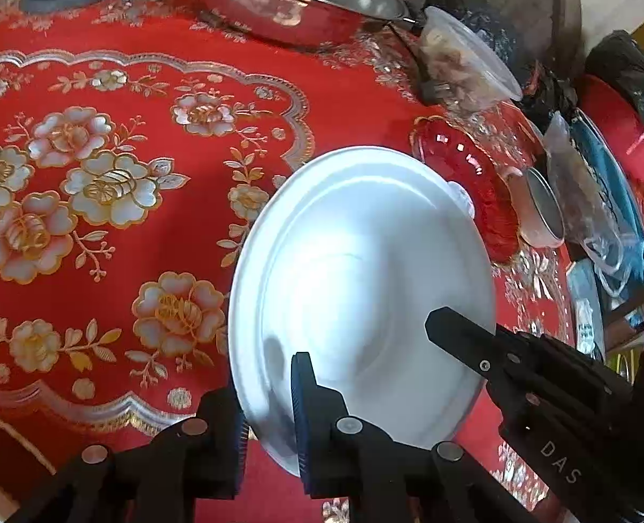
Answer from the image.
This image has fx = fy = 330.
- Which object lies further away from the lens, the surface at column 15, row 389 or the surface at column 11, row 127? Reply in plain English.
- The surface at column 11, row 127 is further.
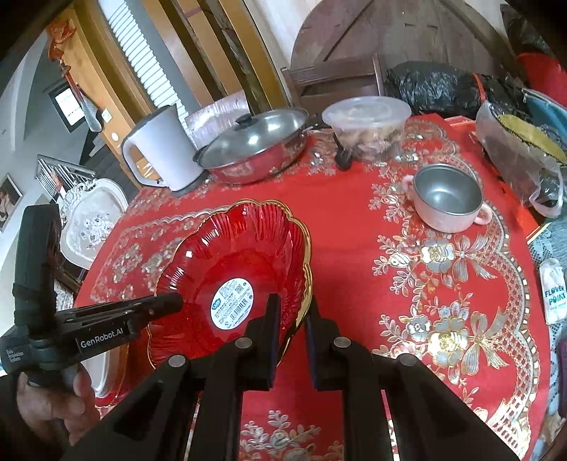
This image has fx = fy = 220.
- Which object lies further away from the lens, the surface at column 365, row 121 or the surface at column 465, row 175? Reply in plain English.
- The surface at column 365, row 121 is further.
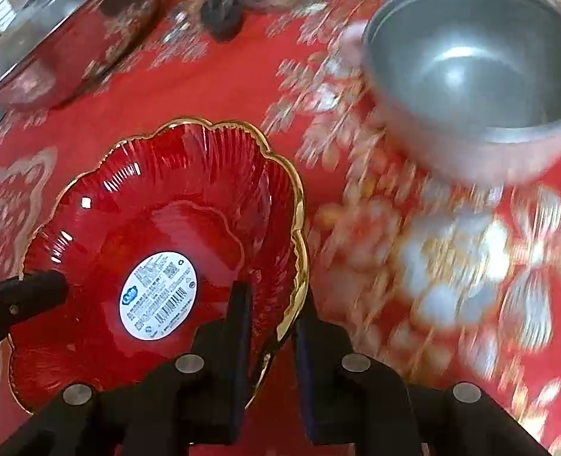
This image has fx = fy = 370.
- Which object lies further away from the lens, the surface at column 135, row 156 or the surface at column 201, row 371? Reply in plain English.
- The surface at column 135, row 156 is further.
